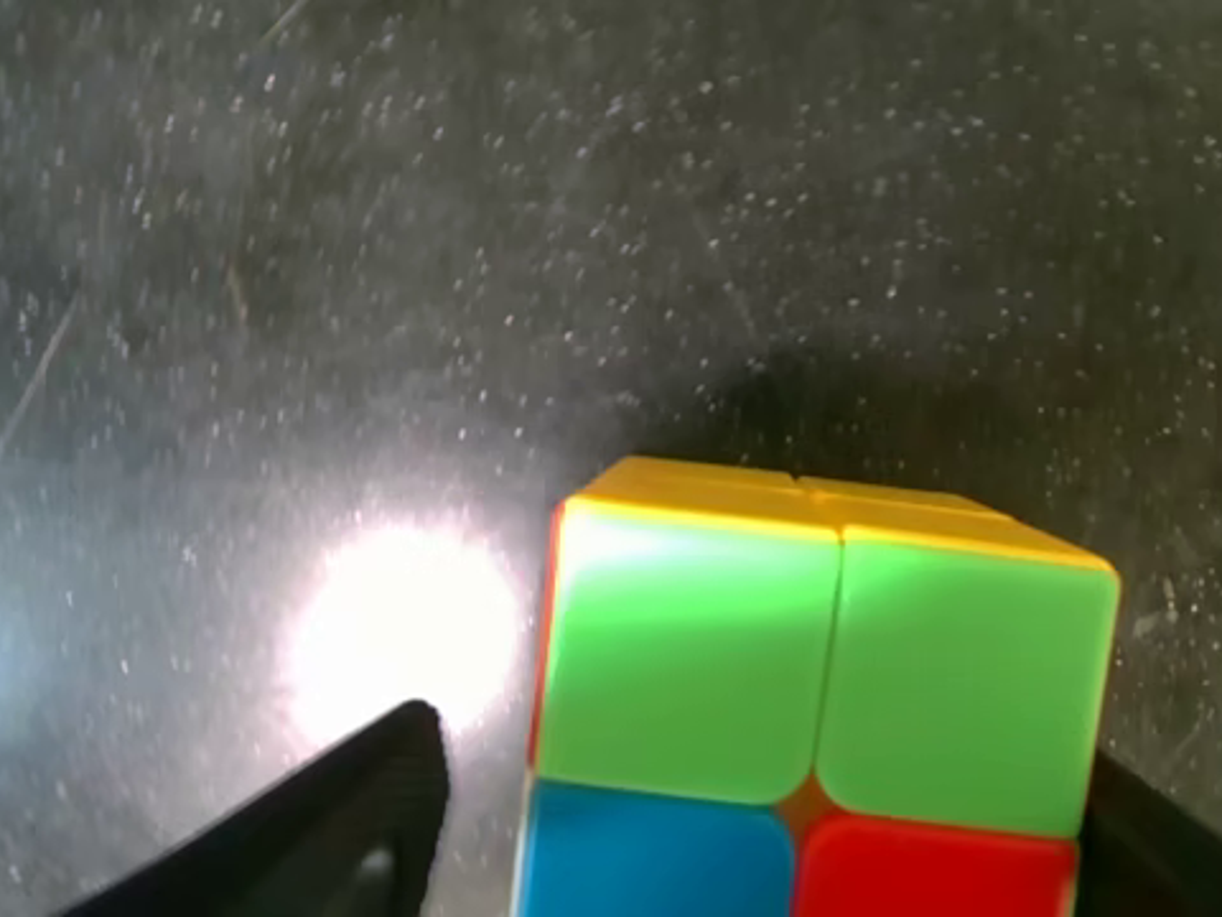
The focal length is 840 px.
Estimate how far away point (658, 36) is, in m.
0.118
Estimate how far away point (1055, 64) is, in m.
0.118
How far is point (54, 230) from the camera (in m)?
0.121
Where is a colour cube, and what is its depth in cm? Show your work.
Pixel: (826, 640)
Opposite edges: (537, 682), (1094, 742)
Apparent size = sqrt((1094 - 537)^2 + (742 - 682)^2) = 560 px
Actual size ≈ 5.0 cm
Depth = focal length * actual size / apparent size = 840 * 5.0 / 560 = 7.5 cm
